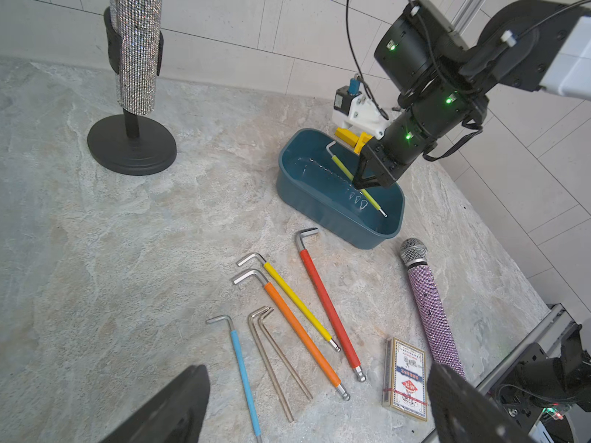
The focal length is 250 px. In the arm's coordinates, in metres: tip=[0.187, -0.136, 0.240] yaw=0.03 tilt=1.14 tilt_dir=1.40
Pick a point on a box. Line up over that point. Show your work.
Box: at (405, 362)
Where the gripper would land: (238, 405)
Error right in the image ≈ 0.222 m
Error up in the image ≈ 0.050 m
Image right, in the arm's axes = (cos(yaw), sin(yaw)) = (cos(0.03), sin(0.03)) = (1.000, 0.030)
Image up, in the arm's axes = (-sin(yaw), cos(yaw)) = (-0.030, 1.000)
Move = error right × image right + error up × image up = 0.222 × (1.000, 0.030) + 0.050 × (-0.030, 1.000) = (0.221, 0.057) m
Goal = tip + move = (0.187, -0.136) + (0.221, 0.057) = (0.408, -0.079) m
Distance to move = √(0.221² + 0.057²) = 0.228 m
Lined up before the move (within 0.02 m)? 0.228 ≥ 0.02, so no
